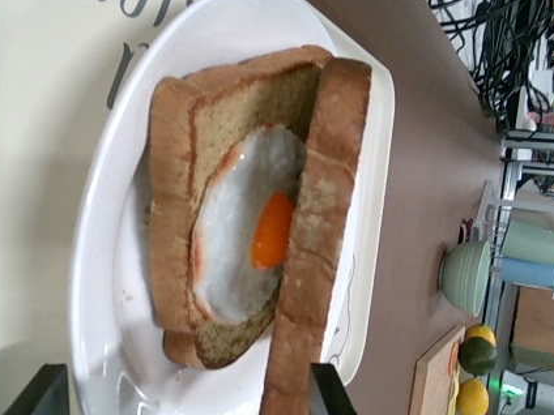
Please tell me how far I should go up or down in the gripper's frame to center on the fried egg near [250, 218].
=> 4.8 cm up.
If the hand keeps moving straight where it points, how far until the fingertips are level with the fried egg near [250, 218]?
=> 4.2 cm.
How far sideways must you move the gripper to be aligned with the fried egg near [250, 218]?
=> 2.2 cm to the right.
